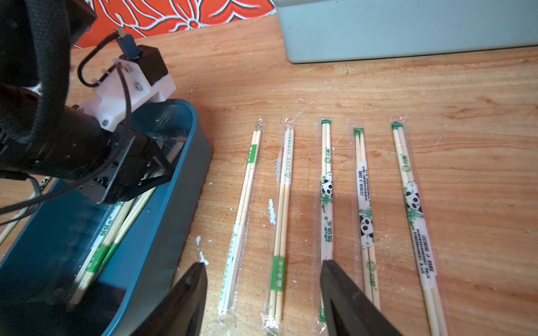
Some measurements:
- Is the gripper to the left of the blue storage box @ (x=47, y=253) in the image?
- No.
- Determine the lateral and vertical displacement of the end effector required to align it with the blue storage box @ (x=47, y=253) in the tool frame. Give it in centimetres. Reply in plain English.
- To line the gripper up with the blue storage box @ (x=47, y=253) in its own frame, it should move 24.5 cm left and 9.2 cm down.
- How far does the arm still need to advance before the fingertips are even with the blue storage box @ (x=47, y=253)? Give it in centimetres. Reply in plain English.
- In the pointing direction, the distance still to close between the jaws and the blue storage box @ (x=47, y=253) is 8.3 cm.
